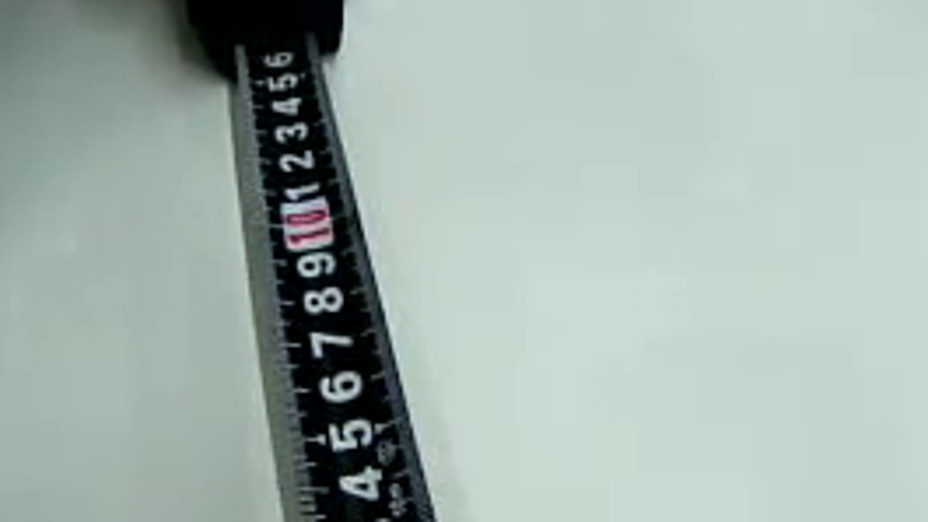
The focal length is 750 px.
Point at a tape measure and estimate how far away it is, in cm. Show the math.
Pixel: (351, 485)
Endpoints: (267, 398), (393, 366)
Size in pixels = sqrt((393 - 267)^2 + (398 - 366)^2) = 130 px
Actual size: about 2.5 cm
Depth = focal length * actual size / size in pixels = 750 * 2.5 / 130 = 14.4 cm
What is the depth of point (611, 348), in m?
0.153
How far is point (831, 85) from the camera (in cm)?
19.6
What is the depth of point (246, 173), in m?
0.180
